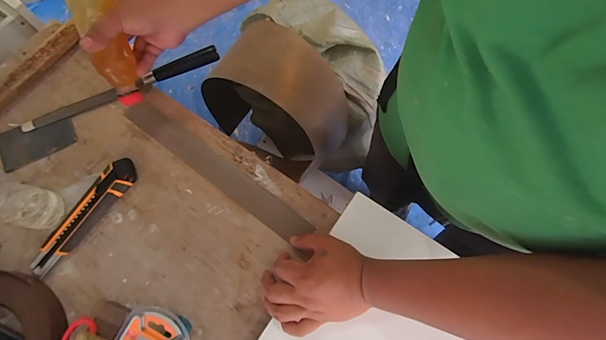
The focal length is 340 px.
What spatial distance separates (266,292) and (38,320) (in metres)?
0.299

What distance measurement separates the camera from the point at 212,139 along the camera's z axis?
530 millimetres

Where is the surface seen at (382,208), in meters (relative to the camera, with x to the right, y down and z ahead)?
(0.109, 0.054, 0.471)

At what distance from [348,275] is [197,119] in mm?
335

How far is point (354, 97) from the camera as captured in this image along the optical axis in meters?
0.816

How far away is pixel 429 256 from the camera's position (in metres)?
0.440

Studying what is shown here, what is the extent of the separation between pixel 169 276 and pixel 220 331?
0.104 metres

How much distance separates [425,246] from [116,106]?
515mm

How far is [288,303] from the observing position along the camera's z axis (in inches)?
15.71

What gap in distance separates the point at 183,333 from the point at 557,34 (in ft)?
1.441

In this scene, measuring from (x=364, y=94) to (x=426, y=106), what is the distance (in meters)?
0.550

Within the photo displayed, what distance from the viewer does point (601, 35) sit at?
15.8 centimetres

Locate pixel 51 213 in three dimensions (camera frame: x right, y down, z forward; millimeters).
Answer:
(-363, 63, 491)

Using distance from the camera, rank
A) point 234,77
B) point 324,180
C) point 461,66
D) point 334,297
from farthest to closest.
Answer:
point 324,180, point 234,77, point 334,297, point 461,66

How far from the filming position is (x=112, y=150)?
0.530 meters

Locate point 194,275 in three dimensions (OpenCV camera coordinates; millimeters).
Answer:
(-150, 146, 471)

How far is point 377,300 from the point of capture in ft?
1.220

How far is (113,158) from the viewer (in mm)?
524

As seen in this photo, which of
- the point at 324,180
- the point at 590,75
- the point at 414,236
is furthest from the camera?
the point at 324,180

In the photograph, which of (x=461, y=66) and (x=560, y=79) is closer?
(x=560, y=79)

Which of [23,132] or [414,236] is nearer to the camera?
[414,236]

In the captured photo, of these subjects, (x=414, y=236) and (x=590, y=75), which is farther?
(x=414, y=236)

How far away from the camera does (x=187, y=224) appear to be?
49.1 cm
